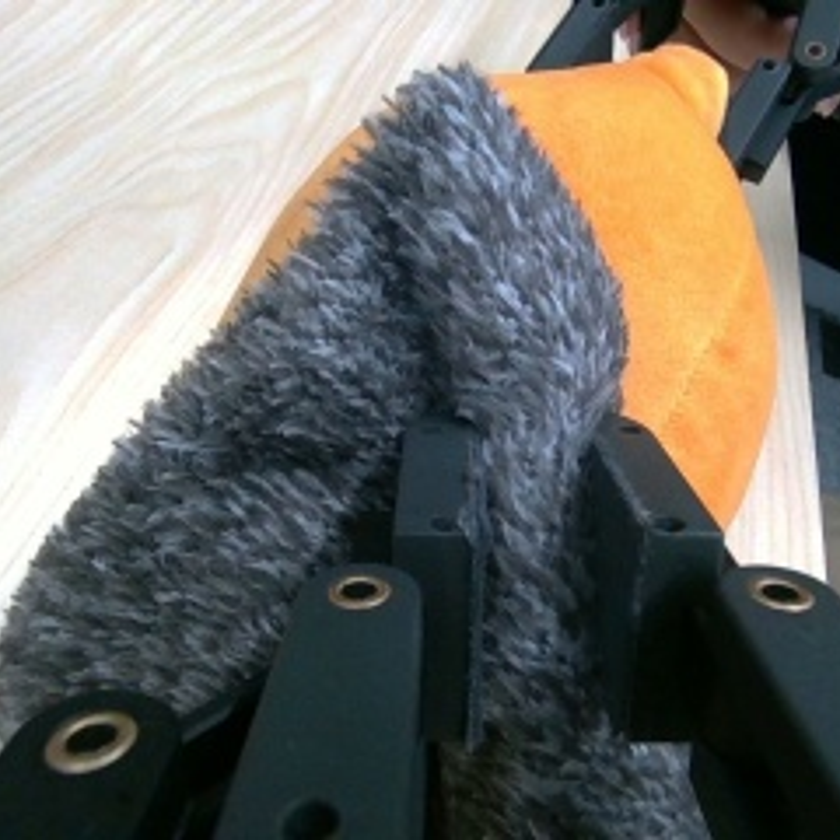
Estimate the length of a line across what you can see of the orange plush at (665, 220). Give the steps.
True span ≈ 8.0 cm
Endpoints: (605, 68), (757, 452)
Span in the image = √((757 − 605)² + (452 − 68)²) = 413 px
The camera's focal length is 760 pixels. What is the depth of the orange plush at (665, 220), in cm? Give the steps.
Depth = focal length × true span / span in the image = 760 × 8.0 / 413 = 14.7 cm
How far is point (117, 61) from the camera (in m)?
0.299
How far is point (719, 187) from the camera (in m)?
0.146
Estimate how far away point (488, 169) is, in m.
0.090
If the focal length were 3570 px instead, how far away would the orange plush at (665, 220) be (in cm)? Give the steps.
Depth = focal length × true span / span in the image = 3570 × 8.0 / 413 = 69.2 cm
